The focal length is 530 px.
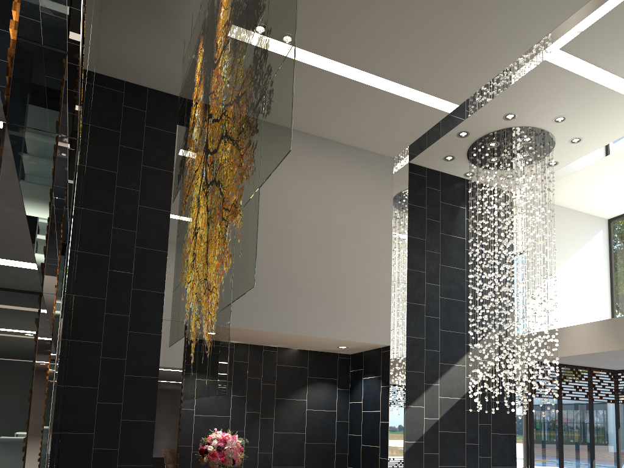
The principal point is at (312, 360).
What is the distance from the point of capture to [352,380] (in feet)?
30.6

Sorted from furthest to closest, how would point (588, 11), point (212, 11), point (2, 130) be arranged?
point (588, 11) > point (212, 11) > point (2, 130)

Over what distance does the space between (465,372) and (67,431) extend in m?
6.12

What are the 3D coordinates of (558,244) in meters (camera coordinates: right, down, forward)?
(4.75, -2.23, 10.13)

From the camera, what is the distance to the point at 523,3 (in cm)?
548

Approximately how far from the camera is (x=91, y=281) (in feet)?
21.5

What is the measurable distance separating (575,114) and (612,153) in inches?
57.3

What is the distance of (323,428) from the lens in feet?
29.8

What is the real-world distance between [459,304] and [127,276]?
211 inches

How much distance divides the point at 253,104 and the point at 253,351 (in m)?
5.73

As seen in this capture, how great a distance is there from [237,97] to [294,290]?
4216 mm

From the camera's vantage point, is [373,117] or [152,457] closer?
[152,457]

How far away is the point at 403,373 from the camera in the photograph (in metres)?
8.35

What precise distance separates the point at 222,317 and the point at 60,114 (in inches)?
58.1

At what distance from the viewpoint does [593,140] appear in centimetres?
796

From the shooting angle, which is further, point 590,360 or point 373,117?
point 590,360

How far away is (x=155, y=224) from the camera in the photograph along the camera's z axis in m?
6.94

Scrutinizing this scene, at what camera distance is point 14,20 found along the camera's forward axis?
69.3 inches

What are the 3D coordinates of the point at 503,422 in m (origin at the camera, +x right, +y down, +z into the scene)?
(3.31, 1.08, 9.11)

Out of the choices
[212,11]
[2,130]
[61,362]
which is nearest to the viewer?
[2,130]

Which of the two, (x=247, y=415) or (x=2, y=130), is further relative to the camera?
(x=247, y=415)

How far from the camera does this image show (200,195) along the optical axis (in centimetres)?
445

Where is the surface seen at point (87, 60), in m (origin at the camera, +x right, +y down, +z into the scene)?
(-1.03, -1.38, 2.41)
